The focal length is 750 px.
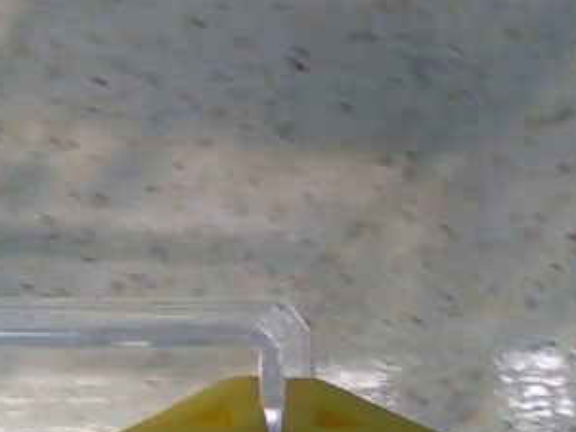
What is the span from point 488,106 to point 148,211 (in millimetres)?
71

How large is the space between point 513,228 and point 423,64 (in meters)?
0.037

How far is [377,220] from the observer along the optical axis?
151mm

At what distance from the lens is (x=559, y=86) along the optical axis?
0.142 metres

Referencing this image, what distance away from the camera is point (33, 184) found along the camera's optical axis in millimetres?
155

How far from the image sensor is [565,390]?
15.6 cm

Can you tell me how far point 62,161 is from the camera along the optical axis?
0.503 feet

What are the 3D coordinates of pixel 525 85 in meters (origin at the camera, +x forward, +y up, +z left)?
(0.143, 0.025, -0.045)

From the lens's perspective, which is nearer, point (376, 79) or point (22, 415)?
point (376, 79)

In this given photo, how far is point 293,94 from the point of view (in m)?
0.147

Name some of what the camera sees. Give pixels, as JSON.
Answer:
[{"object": "clear tray", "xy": [35, 314]}]

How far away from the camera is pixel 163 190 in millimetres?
153

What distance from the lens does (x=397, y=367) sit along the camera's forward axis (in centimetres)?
15.7

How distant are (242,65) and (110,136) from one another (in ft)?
0.101

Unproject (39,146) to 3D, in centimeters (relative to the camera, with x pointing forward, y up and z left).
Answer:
(15.3, 1.4, 5.2)
